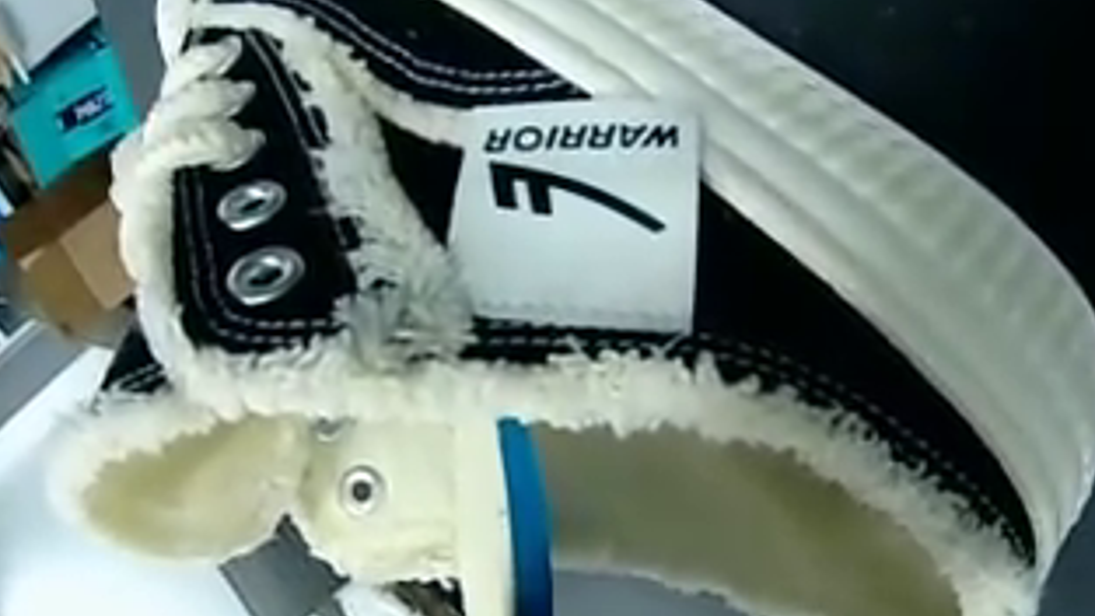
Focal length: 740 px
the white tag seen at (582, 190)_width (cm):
3.4
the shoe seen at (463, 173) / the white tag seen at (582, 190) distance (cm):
1.9
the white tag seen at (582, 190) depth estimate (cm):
10.1
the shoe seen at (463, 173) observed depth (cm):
10.7
